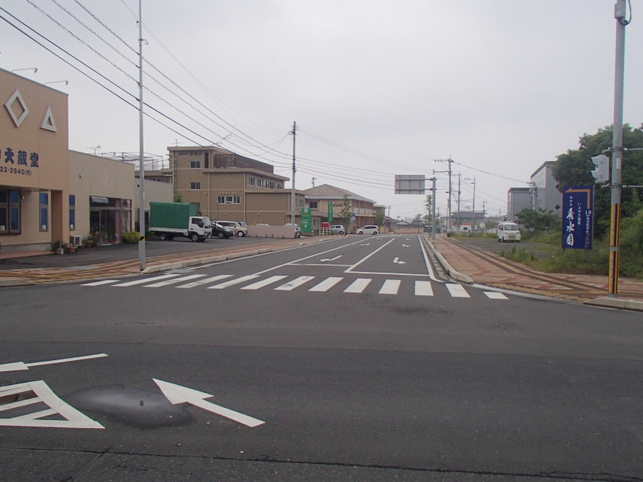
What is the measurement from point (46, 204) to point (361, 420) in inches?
1044

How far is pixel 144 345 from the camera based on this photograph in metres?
7.99

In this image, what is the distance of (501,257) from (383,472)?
26543 mm

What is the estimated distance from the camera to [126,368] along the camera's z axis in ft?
21.9

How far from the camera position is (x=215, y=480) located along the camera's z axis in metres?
3.79

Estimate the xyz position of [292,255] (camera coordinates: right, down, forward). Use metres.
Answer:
(-1.61, 0.83, 28.93)

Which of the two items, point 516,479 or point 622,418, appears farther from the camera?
point 622,418

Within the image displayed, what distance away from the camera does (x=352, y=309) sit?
38.0 ft

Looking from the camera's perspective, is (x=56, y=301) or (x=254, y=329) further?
(x=56, y=301)

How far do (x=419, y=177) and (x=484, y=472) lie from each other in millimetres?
53821

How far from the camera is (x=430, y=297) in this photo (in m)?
13.7

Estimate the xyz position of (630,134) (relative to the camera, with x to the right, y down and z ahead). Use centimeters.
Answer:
(2080, -720, 3527)

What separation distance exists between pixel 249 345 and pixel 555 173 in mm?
40359

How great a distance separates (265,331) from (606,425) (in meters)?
5.48

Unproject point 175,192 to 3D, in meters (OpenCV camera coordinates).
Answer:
(-19.25, -6.41, 68.36)

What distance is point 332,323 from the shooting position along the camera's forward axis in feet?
32.6

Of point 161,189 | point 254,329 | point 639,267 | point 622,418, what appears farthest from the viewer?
point 161,189

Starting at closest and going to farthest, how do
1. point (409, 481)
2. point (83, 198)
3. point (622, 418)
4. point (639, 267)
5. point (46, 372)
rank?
point (409, 481) < point (622, 418) < point (46, 372) < point (639, 267) < point (83, 198)

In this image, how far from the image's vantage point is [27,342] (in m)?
8.08

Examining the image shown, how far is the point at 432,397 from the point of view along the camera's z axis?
5.67 meters

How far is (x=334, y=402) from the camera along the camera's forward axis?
17.9 ft

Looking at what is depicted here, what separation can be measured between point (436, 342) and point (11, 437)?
6017 mm

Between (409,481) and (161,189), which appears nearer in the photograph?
(409,481)
